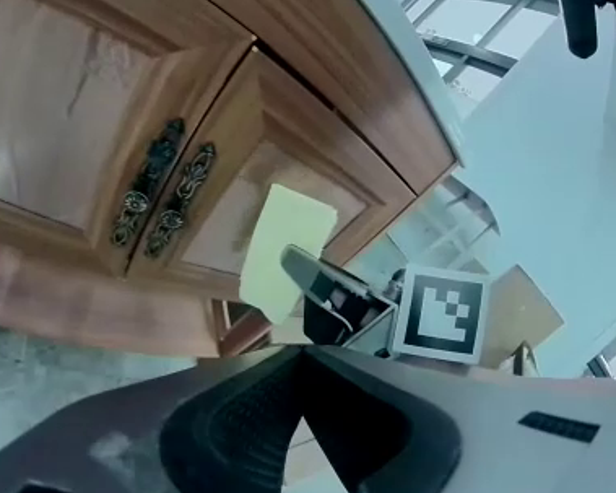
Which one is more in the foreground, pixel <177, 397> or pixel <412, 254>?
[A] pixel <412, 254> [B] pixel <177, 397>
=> [B]
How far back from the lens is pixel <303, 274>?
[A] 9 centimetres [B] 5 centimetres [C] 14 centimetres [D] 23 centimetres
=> [D]
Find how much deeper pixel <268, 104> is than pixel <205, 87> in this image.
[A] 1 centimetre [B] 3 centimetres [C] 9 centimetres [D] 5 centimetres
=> [B]
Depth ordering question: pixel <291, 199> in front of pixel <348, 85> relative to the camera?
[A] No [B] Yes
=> [A]
